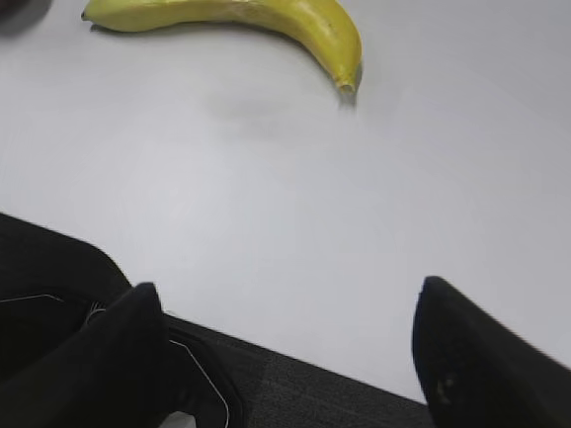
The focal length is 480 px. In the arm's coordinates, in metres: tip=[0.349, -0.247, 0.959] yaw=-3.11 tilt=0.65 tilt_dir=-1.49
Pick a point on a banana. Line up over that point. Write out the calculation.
Banana: at (247, 18)
Spot straight below the gripper: (298, 326)
Error right in the image ≈ -0.032 m
Error up in the image ≈ 0.210 m
Image right, in the arm's axes = (cos(yaw), sin(yaw)) = (cos(-3.11), sin(-3.11)) = (-1.000, -0.032)
Image up, in the arm's axes = (-sin(yaw), cos(yaw)) = (0.032, -1.000)
Move = error right × image right + error up × image up = -0.032 × (-1.000, -0.032) + 0.210 × (0.032, -1.000) = (0.039, -0.209) m
New position = tip + move = (0.349, -0.247) + (0.039, -0.209) = (0.388, -0.456) m
Distance to move = √(0.039² + (-0.209)²) = 0.213 m
Lined up already (within 0.02 m)? 0.213 ≥ 0.02, so no
